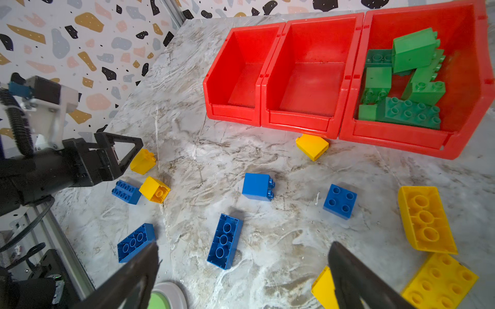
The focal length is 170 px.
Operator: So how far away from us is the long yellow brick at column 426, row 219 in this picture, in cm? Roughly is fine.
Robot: In camera coordinates, the long yellow brick at column 426, row 219 has a depth of 19 cm.
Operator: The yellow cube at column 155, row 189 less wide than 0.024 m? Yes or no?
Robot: no
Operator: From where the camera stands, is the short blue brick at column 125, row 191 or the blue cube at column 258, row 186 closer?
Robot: Between the blue cube at column 258, row 186 and the short blue brick at column 125, row 191, the nearer to the camera turns out to be the blue cube.
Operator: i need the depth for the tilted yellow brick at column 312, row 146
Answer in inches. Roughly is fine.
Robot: The camera is separated from the tilted yellow brick at column 312, row 146 by 11 in.
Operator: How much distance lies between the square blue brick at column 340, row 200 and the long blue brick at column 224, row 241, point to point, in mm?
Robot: The square blue brick at column 340, row 200 and the long blue brick at column 224, row 241 are 172 mm apart.
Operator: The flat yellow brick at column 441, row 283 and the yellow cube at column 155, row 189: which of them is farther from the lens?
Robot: Between the flat yellow brick at column 441, row 283 and the yellow cube at column 155, row 189, the object deeper in the scene is the yellow cube.
